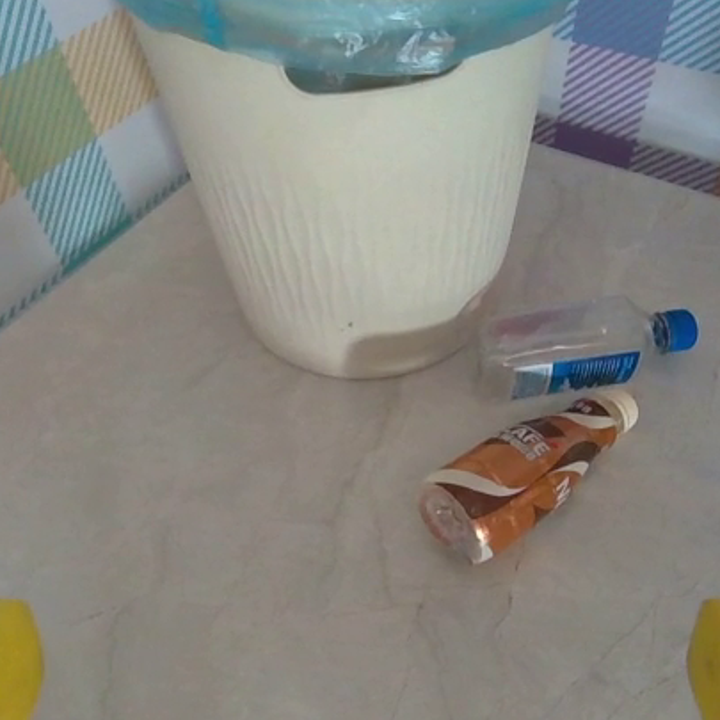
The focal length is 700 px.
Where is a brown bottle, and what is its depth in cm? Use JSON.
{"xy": [518, 479], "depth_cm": 40.6}
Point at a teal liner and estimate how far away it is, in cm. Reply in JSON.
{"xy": [335, 16], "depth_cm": 30.0}
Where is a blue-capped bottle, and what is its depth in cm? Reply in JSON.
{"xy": [582, 347], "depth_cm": 48.6}
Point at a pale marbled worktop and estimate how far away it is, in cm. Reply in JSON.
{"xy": [153, 532], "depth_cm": 46.4}
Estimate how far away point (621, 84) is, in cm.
69.9
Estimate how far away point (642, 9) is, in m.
0.641
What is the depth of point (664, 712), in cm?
37.4
